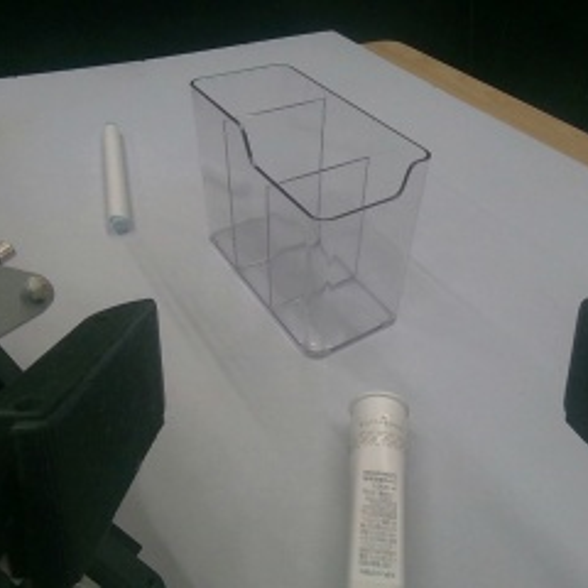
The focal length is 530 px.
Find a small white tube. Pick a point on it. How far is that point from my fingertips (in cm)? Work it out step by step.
Where the fingertips would meet: at (351, 324), depth ≈ 11.2 cm
Small white tube: at (378, 410), depth ≈ 22.4 cm
Ahead = object depth − fingertip depth = 22.4 − 11.2 = 11.2 cm
Right of the fingertips ≈ 2.0 cm
Down from the fingertips ≈ 4.2 cm
Distance = √(ahead² + right² + down²) = √(11.2² + 2.0² + 4.2²) = 12.1 cm
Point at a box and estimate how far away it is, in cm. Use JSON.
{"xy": [329, 241], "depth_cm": 22.5}
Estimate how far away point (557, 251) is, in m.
0.354
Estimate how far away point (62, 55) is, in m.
0.791
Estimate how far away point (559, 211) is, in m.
0.392
